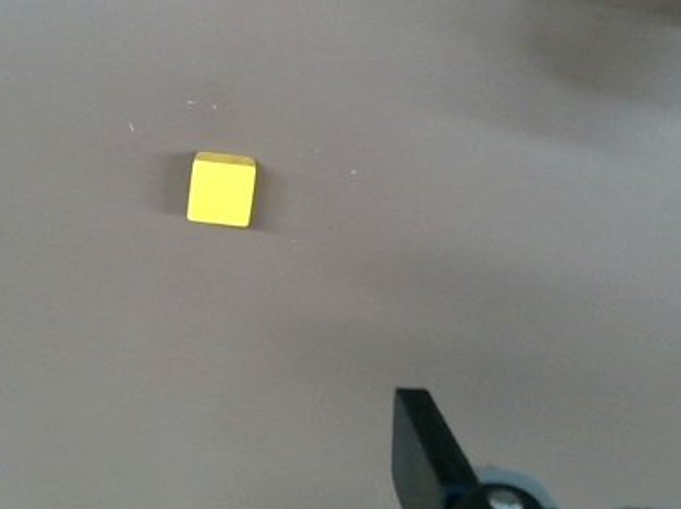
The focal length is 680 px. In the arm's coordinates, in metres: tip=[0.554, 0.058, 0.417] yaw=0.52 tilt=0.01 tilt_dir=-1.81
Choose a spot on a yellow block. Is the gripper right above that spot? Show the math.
Yellow block: pixel (224, 177)
Going straight down, the gripper lands at: (232, 175)
Gap right in the picture ~ -0.005 m
Gap up in the picture ~ -0.001 m
Picture right, in the arm's axes = (cos(yaw), sin(yaw)) = (cos(0.52), sin(0.52)) = (0.868, 0.497)
Picture up, in the arm's axes = (-sin(yaw), cos(yaw)) = (-0.497, 0.868)
Move = gap right * picture right + gap up * picture up = -0.005 * (0.868, 0.497) + (-0.001) * (-0.497, 0.868) = (-0.004, -0.003) m
Goal = tip + move = (0.554, 0.058) + (-0.004, -0.003) = (0.550, 0.055) m
Length of the move = sqrt((-0.004)**2 + (-0.003)**2) = 0.005 m
Lined up (within 0.02 m)? 0.005 < 0.02, so yes
